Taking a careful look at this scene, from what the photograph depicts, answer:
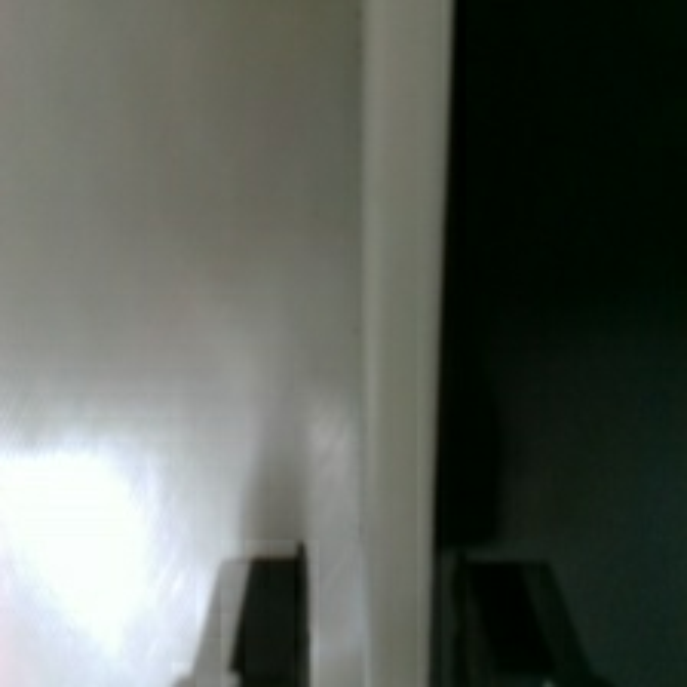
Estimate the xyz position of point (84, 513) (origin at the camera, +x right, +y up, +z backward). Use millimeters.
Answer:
(-49, -18, -90)

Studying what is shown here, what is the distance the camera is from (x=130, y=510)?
0.090 metres

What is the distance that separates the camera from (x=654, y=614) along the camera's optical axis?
4.08 inches

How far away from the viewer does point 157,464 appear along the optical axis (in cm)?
8.8

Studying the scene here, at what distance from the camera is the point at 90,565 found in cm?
9.2

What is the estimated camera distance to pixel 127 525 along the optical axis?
0.091 metres

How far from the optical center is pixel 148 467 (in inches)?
3.48

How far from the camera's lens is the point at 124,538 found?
9.1 centimetres

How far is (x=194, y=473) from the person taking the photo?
3.49 inches

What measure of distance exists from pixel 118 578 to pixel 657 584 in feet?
0.359

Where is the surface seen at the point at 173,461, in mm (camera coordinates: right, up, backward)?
(-32, -13, -88)

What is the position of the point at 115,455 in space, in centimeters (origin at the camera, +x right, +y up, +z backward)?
(-4.2, -1.2, -8.8)

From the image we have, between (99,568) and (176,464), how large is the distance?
0.067 ft

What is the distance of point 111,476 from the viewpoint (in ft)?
0.290
